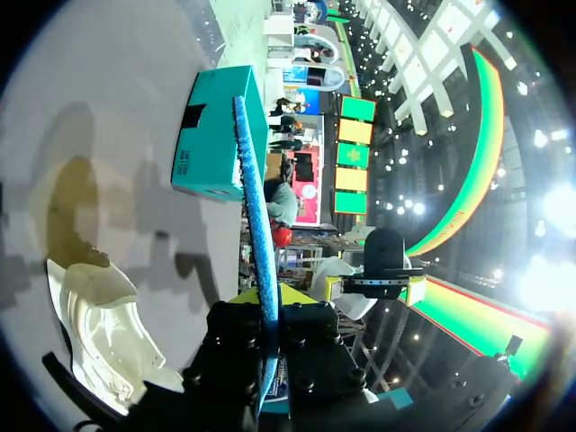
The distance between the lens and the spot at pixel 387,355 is 4.22 m.
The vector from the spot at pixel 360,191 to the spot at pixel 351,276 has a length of 7.07 m.
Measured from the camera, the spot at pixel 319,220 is 6.63 m away.
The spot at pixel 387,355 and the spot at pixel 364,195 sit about 5.82 m from each other.
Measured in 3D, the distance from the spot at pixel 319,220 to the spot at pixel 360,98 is 4.95 m.
